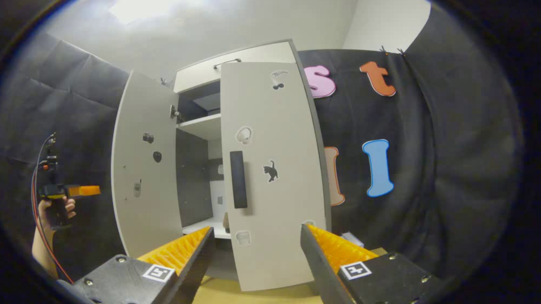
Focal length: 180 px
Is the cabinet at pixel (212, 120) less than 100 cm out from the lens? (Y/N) Y
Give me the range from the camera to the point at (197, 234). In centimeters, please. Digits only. 12.0
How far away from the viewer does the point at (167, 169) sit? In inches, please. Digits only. 19.9
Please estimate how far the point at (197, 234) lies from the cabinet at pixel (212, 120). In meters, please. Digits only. 0.550
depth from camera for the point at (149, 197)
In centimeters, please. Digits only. 39.5
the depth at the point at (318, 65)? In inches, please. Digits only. 34.8
